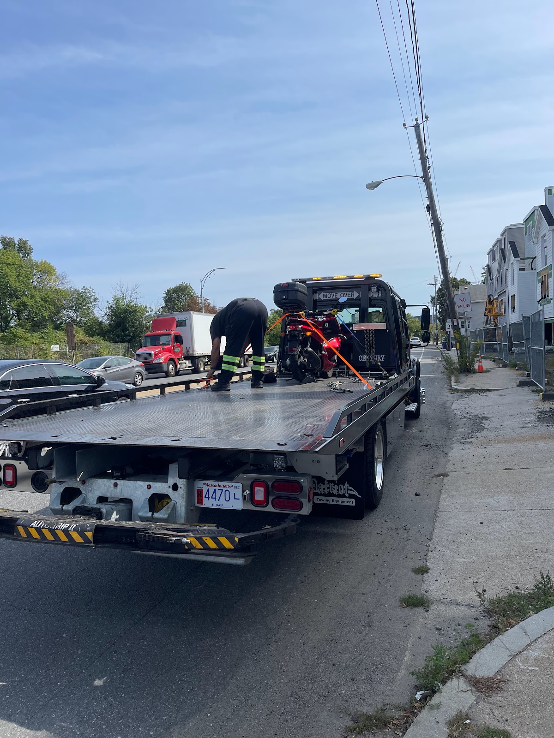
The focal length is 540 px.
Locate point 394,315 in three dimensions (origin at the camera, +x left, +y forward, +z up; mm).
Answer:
(-1919, 8758, 875)

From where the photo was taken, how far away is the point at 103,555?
4918 mm

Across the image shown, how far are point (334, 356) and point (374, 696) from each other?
6037 mm

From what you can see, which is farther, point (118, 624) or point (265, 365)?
point (265, 365)

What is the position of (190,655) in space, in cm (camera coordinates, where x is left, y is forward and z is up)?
(53, 330, -175)

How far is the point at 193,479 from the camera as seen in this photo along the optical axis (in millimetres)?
3668

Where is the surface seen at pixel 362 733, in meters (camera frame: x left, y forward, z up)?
(-0.40, 2.55, -1.73)

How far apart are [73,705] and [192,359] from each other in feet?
94.4

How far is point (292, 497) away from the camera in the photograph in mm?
3518

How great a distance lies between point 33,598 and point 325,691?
242 centimetres

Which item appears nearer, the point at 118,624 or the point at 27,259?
the point at 118,624

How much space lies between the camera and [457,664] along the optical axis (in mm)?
2891

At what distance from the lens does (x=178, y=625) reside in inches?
144

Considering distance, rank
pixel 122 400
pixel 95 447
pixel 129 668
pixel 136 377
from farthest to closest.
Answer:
pixel 136 377 → pixel 122 400 → pixel 95 447 → pixel 129 668

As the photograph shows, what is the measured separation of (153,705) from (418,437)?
768 centimetres

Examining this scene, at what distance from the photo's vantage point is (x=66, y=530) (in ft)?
11.1

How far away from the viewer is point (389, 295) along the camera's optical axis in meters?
8.64

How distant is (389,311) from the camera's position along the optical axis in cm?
861

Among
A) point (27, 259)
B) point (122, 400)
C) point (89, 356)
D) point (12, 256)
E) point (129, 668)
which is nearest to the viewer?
point (129, 668)

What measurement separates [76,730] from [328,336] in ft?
21.2

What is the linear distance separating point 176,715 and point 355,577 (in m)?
1.87

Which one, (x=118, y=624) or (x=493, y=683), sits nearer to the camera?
(x=493, y=683)

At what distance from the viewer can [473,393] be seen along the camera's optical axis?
580 inches
